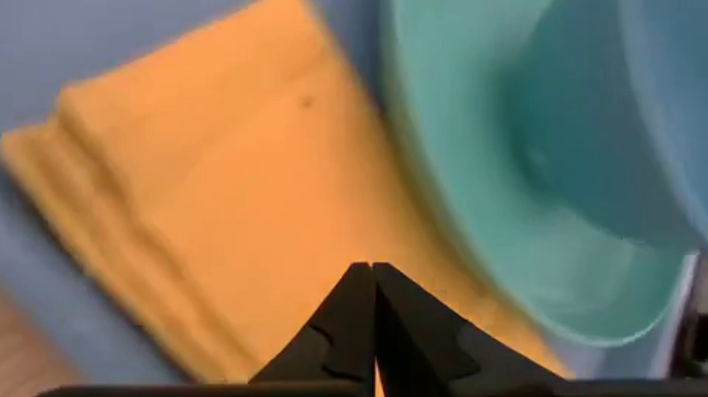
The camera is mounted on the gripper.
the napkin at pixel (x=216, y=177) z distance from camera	15cm
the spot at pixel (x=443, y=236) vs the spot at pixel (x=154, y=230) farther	the spot at pixel (x=443, y=236)
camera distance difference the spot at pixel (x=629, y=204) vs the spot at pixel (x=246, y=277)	5cm
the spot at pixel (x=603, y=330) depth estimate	23cm
